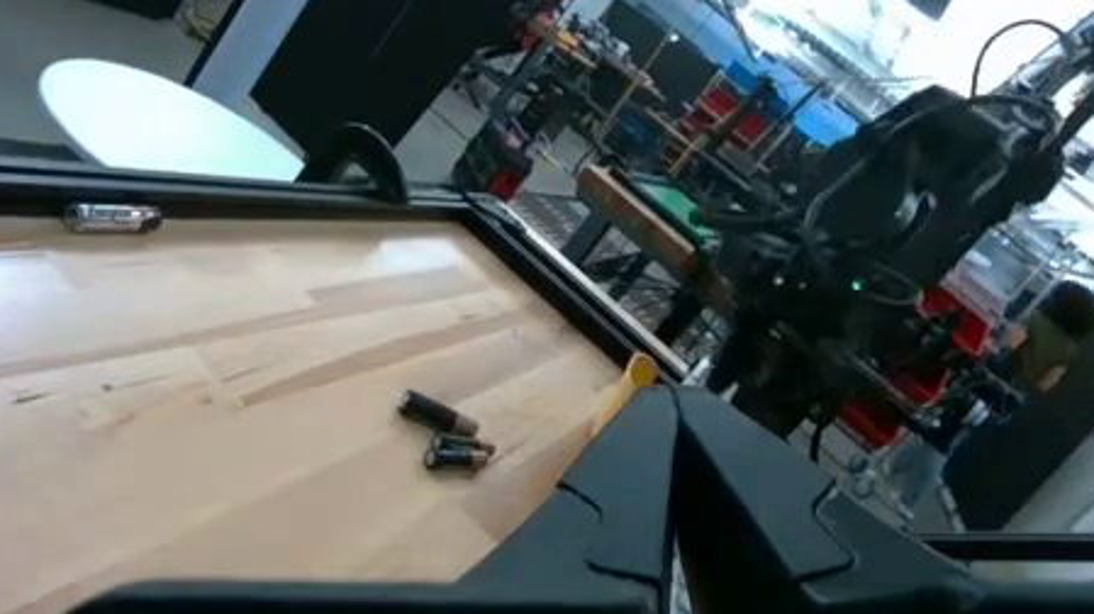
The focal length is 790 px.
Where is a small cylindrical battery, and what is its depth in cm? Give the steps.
Pixel: (91, 218)
Opposite edges: (64, 218), (162, 218)
Size in the image = 162 - 64 = 98 px
Real size ≈ 4.8 cm
Distance = focal length · real size / size in the image = 790 · 4.8 / 98 = 38.7 cm
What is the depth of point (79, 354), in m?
0.332
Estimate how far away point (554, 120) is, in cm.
432.8
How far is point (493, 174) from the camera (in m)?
3.888
